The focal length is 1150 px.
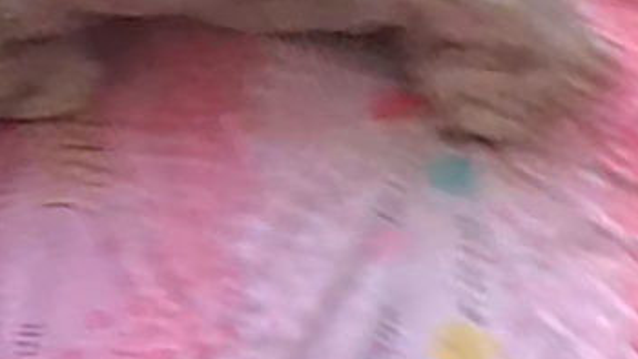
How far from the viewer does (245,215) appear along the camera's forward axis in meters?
1.507

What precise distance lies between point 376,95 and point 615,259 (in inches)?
17.04

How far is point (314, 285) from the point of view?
140.8 cm

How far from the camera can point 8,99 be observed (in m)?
1.564

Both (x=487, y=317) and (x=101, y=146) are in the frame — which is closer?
(x=487, y=317)

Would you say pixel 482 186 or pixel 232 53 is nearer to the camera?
pixel 482 186

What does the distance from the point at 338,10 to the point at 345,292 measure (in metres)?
0.529

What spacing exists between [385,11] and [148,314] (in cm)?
64.5

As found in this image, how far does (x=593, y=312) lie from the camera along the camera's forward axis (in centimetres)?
139.4

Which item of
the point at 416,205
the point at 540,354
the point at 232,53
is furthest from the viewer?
the point at 232,53

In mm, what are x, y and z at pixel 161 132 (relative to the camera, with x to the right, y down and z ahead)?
(-224, -67, 1624)

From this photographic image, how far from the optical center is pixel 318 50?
5.853 ft

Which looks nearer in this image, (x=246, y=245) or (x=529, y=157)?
(x=246, y=245)

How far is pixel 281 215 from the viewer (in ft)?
4.989

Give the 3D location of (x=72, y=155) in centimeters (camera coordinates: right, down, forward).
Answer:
(-33.8, -3.2, 156.5)

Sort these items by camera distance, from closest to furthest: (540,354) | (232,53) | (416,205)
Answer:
(540,354) < (416,205) < (232,53)

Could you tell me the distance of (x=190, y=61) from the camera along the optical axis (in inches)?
68.37

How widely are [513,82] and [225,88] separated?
0.431 m

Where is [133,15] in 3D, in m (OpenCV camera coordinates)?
(-0.280, -0.248, 1.723)

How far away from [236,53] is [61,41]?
26.5 centimetres

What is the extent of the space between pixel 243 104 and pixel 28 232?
396 mm

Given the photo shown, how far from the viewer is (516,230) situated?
149.9 centimetres

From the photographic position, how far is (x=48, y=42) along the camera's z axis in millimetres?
1672
